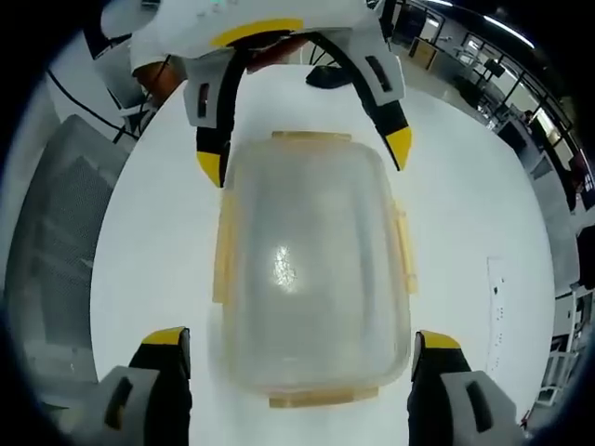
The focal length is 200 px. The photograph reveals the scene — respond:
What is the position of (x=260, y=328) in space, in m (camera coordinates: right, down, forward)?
(-0.033, 0.080, 0.157)

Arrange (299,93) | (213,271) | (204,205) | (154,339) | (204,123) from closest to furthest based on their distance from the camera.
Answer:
1. (154,339)
2. (204,123)
3. (213,271)
4. (204,205)
5. (299,93)

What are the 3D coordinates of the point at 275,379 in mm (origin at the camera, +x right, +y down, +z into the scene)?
(-20, 127, 140)

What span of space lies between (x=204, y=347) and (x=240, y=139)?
24.6cm

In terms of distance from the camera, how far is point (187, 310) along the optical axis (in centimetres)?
15.8

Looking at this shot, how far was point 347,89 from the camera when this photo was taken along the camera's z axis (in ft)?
0.941

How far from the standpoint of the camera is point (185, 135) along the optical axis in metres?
0.233

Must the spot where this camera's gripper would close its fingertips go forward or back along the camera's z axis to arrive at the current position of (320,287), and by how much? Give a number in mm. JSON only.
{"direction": "forward", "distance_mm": 42}

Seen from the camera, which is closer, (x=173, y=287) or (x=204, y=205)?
(x=173, y=287)

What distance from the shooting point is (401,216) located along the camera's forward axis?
0.653 feet

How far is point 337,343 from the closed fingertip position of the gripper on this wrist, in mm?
53

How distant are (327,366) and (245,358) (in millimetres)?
73

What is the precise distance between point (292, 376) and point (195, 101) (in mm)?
227

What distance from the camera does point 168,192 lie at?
0.199 metres

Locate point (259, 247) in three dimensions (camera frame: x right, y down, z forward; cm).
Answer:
(-3.5, 1.0, 18.0)

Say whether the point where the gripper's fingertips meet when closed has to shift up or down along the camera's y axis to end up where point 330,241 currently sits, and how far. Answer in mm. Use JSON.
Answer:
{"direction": "up", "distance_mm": 51}

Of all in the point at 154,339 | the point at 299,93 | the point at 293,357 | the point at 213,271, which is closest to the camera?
the point at 154,339

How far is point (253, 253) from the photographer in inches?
7.00

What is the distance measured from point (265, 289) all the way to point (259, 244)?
4.2 centimetres

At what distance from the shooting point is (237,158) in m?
0.216

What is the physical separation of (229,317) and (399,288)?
16.4 cm

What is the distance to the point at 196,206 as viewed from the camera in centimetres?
19.3

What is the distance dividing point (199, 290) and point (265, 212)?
0.331 feet

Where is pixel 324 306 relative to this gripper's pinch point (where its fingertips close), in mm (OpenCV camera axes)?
(12, 6, 37)

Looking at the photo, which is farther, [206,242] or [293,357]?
[206,242]

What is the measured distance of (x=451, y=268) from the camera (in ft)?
0.595

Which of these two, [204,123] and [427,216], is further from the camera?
[427,216]
